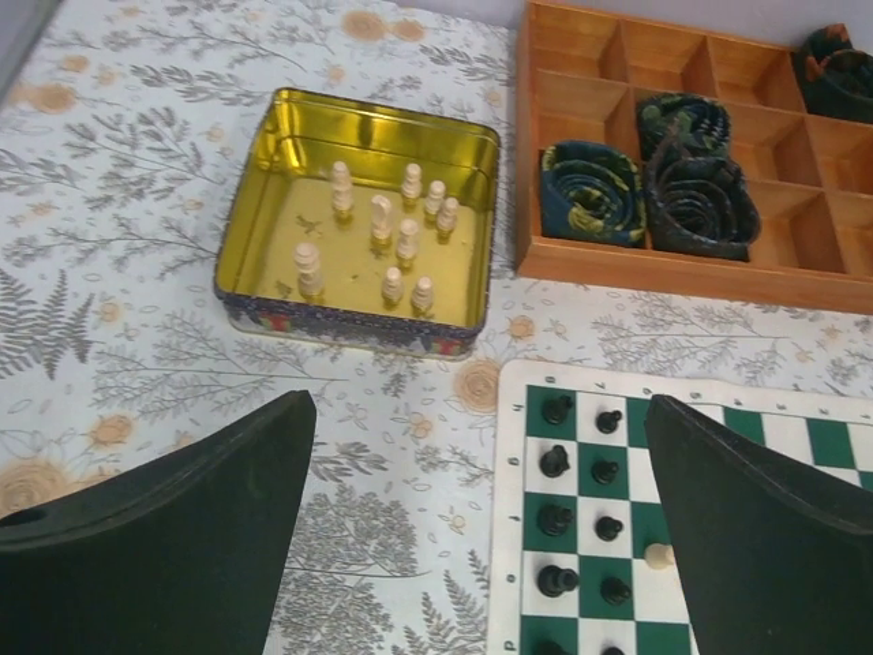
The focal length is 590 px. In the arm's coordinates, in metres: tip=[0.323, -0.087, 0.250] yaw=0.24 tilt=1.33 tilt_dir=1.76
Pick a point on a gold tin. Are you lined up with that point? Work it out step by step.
Gold tin: pixel (321, 130)
Where the gripper would land, going straight down: (415, 530)
Error right in the image ≈ -0.089 m
Error up in the image ≈ 0.281 m
Image right, in the arm's axes = (cos(yaw), sin(yaw)) = (cos(0.24), sin(0.24)) = (0.971, 0.238)
Image up, in the arm's axes = (-sin(yaw), cos(yaw)) = (-0.238, 0.971)
Move = error right * image right + error up * image up = -0.089 * (0.971, 0.238) + 0.281 * (-0.238, 0.971) = (-0.153, 0.252) m
New position = tip + move = (0.323, -0.087) + (-0.153, 0.252) = (0.170, 0.165) m
Distance to move = sqrt((-0.153)^2 + 0.252^2) = 0.295 m
Lined up (within 0.02 m)? 0.295 >= 0.02, so no
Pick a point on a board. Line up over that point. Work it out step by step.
Board: pixel (839, 433)
Where the gripper would land, going straight down: (415, 530)
Error right in the image ≈ 0.320 m
Error up in the image ≈ 0.077 m
Image right, in the arm's axes = (cos(yaw), sin(yaw)) = (cos(0.24), sin(0.24)) = (0.971, 0.238)
Image up, in the arm's axes = (-sin(yaw), cos(yaw)) = (-0.238, 0.971)
Move = error right * image right + error up * image up = 0.320 * (0.971, 0.238) + 0.077 * (-0.238, 0.971) = (0.292, 0.151) m
New position = tip + move = (0.323, -0.087) + (0.292, 0.151) = (0.615, 0.064) m
Distance to move = sqrt(0.292^2 + 0.151^2) = 0.329 m
Lined up before the move (within 0.02 m)? 0.329 >= 0.02, so no
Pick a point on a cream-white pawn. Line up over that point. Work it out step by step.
Cream-white pawn: pixel (308, 272)
Where the gripper would land, going straight down: (415, 530)
Error right in the image ≈ -0.081 m
Error up in the image ≈ 0.157 m
Image right, in the arm's axes = (cos(yaw), sin(yaw)) = (cos(0.24), sin(0.24)) = (0.971, 0.238)
Image up, in the arm's axes = (-sin(yaw), cos(yaw)) = (-0.238, 0.971)
Move = error right * image right + error up * image up = -0.081 * (0.971, 0.238) + 0.157 * (-0.238, 0.971) = (-0.116, 0.133) m
New position = tip + move = (0.323, -0.087) + (-0.116, 0.133) = (0.207, 0.046) m
Distance to move = sqrt((-0.116)^2 + 0.133^2) = 0.176 m
Lined up before the move (within 0.02 m)? 0.176 >= 0.02, so no
